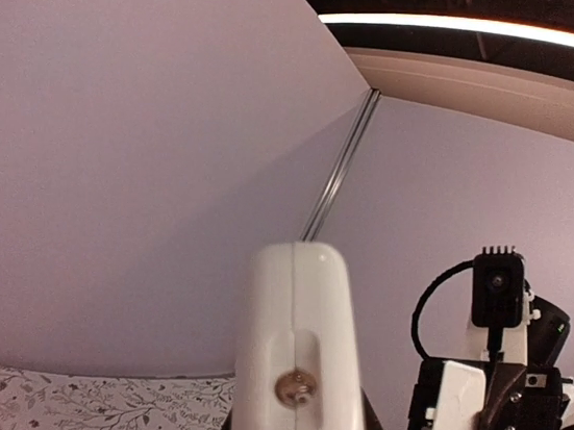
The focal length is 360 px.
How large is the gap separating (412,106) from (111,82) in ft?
2.54

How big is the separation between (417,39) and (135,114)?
2.66 meters

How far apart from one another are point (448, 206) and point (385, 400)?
0.49m

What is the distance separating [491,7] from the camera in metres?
1.90

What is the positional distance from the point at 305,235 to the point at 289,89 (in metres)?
0.41

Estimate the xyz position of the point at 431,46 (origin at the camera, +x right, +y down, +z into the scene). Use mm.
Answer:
(1136, -1324, 2421)

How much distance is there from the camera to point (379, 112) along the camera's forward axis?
0.99m

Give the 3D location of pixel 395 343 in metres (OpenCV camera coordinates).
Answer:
(0.254, 0.306, 0.780)

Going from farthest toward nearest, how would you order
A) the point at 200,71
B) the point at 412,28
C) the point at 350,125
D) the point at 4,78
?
the point at 412,28, the point at 350,125, the point at 200,71, the point at 4,78

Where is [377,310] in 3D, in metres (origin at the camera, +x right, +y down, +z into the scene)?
(0.220, 0.236, 0.832)

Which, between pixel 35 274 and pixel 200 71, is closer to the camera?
pixel 35 274

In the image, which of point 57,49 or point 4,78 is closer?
point 4,78

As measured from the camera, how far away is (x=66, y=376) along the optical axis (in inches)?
22.19

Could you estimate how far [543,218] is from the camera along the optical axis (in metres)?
0.65

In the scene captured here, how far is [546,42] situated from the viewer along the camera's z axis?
1.48 m

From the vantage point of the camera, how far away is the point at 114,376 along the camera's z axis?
26.72 inches

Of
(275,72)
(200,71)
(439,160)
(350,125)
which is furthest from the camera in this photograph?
(350,125)

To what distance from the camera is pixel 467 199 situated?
0.77 meters

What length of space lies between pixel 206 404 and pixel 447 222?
708 mm

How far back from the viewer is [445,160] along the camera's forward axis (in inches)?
32.83

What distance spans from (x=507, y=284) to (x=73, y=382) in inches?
28.71

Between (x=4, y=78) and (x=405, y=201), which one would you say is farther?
(x=405, y=201)

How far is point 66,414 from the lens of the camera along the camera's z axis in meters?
0.47
